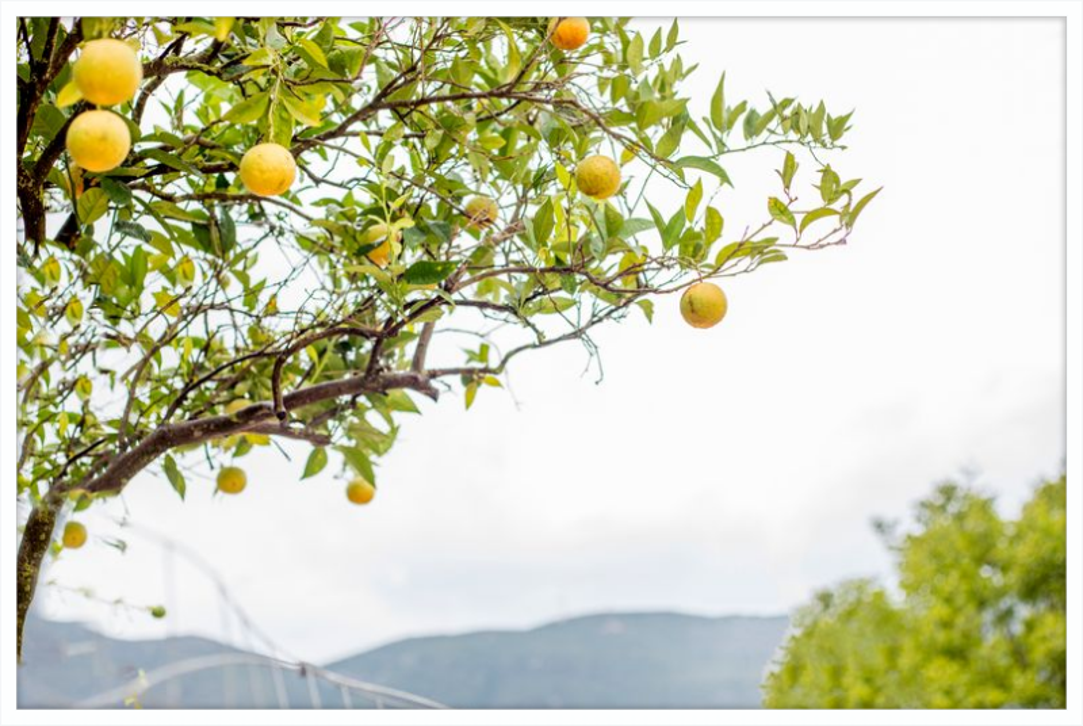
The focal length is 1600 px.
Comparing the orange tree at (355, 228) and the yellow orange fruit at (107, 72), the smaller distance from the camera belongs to the yellow orange fruit.
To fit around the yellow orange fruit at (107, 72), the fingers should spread 0.07 m.
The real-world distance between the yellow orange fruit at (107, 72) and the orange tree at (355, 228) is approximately 0.40 m.
